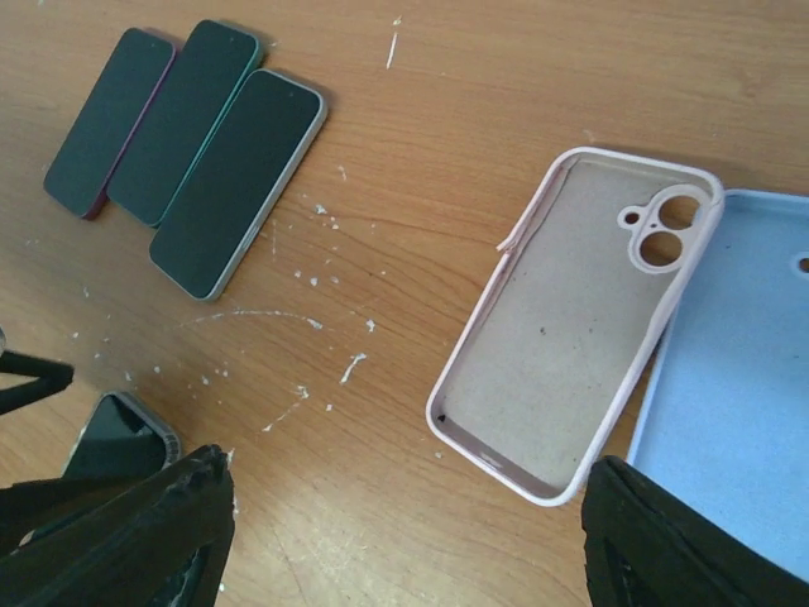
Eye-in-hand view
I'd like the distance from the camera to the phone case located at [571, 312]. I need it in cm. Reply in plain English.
It's 22.0 centimetres away.
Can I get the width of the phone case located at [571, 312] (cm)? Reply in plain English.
About 7.8 centimetres.
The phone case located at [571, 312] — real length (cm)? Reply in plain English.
It comes to about 15.3 centimetres.
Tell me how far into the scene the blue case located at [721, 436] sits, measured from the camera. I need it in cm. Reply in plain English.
I'd estimate 19.4 centimetres.
